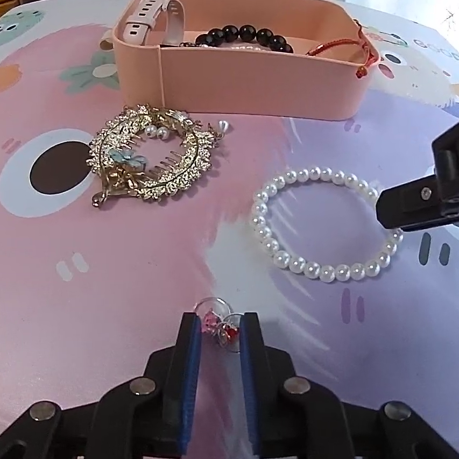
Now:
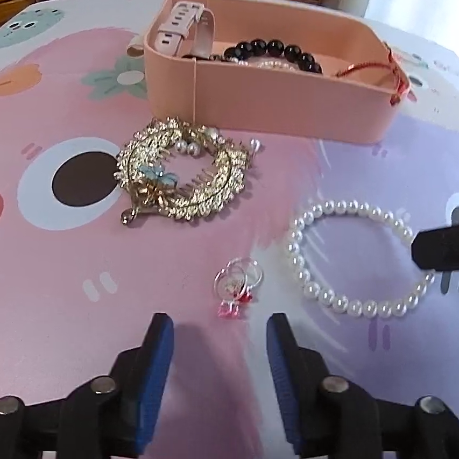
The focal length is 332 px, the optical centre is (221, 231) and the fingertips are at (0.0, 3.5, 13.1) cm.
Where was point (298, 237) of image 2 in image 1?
[262, 209]
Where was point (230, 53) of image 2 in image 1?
[201, 40]
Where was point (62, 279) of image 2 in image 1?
[38, 262]
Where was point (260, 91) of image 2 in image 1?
[226, 73]
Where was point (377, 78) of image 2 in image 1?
[349, 55]
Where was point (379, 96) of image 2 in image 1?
[346, 69]
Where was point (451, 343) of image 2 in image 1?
[432, 314]
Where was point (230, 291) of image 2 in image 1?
[197, 265]
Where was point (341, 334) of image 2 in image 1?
[313, 307]
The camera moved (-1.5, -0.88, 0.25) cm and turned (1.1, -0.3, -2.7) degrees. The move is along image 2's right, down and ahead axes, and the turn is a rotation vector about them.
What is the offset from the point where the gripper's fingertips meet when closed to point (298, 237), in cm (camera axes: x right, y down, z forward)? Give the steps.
Same point in image 1: (262, 209)
Lens distortion: small
Without the rotation = (262, 209) rotated by (-1.1, 0.3, 2.7) degrees = (265, 217)
Parallax in x = 265 − 298 = -33 px
Pixels from centre = 265 − 221 = 44 px
Depth = (focal length × move right − pixels from centre × move ahead) / parallax = (332 × (-1.5) − 44 × 0.25) / (-33) = (-498 − 11) / (-33) = -509 / (-33) = 15.4 cm
Right of the camera = (x − centre x) × depth / focal length = (298 − 221) × 15.4 / 332 = 3.6 cm
Down from the camera = (y − centre y) × depth / focal length = (237 − 231) × 15.4 / 332 = 0.3 cm
Offset = (right, down, depth) − fingertips = (3.6, 0.3, 15.4) − (0.0, 3.5, 13.1) = (3.6, -3.2, 2.3) cm
Is that point where the fingertips would close? no
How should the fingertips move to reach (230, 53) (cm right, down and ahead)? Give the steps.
Same point in image 1: (201, 40)
Lens distortion: too large to triangulate
Depth by eye ≈ 23.4 cm
Right of the camera ≈ 0.7 cm
Down from the camera ≈ -14.0 cm
Offset = (right, down, depth) − fingertips = (0.7, -14.0, 23.4) − (0.0, 3.5, 13.1) = (0.7, -17.5, 10.3) cm
Is that point where the fingertips would close? no
